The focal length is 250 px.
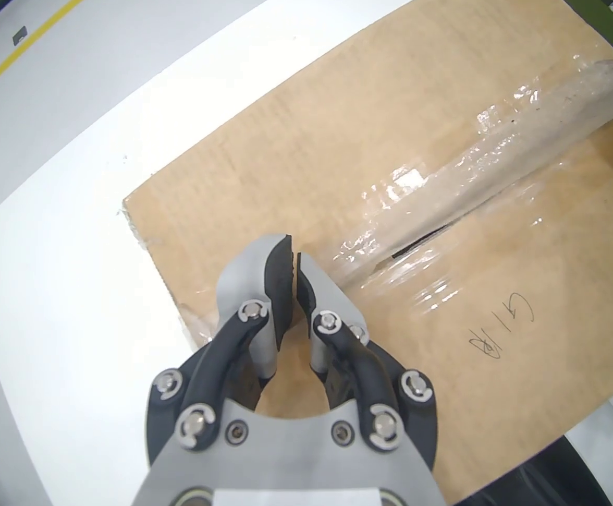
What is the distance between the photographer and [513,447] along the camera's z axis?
0.118m

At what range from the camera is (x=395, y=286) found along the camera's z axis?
13.1 cm

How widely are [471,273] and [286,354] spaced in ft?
0.340

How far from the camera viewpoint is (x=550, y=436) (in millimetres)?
116

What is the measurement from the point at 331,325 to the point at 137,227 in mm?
135

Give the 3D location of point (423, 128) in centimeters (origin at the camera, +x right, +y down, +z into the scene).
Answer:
(6.5, -7.0, 14.1)

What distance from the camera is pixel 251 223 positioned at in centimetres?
14.4

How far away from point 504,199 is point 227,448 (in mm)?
160

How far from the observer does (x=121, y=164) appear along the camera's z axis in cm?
34.1

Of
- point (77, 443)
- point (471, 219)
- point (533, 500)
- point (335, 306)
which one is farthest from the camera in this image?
point (533, 500)

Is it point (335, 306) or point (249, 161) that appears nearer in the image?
point (335, 306)

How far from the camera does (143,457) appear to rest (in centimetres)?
28.7

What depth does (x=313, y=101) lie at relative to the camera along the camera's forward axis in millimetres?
149

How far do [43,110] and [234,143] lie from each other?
0.672m

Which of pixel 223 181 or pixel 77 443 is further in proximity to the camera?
pixel 77 443

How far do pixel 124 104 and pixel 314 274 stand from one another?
1.434ft

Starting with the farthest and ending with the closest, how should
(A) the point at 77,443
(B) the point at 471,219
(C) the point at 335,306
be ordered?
(A) the point at 77,443, (B) the point at 471,219, (C) the point at 335,306

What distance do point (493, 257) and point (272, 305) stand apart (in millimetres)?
113

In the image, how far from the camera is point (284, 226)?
142 millimetres

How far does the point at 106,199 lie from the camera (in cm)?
33.7

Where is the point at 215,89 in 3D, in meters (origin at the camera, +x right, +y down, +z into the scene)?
(-0.128, -0.230, 0.339)

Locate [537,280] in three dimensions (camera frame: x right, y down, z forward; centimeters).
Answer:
(11.6, 1.4, 12.4)

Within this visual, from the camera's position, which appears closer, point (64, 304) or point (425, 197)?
point (425, 197)
